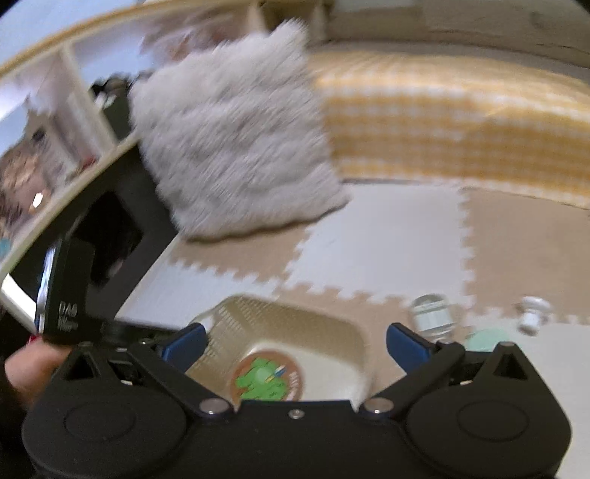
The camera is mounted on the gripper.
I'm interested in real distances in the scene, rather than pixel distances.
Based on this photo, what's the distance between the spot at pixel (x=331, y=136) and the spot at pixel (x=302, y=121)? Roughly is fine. 0.11 m
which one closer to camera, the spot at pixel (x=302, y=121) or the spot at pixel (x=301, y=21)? the spot at pixel (x=302, y=121)
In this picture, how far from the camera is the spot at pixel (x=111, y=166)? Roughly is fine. 0.46 m
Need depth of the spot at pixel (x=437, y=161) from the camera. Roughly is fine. 0.48 m
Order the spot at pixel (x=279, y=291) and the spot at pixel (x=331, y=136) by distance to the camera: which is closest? the spot at pixel (x=279, y=291)
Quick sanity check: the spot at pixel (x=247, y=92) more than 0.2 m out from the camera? yes
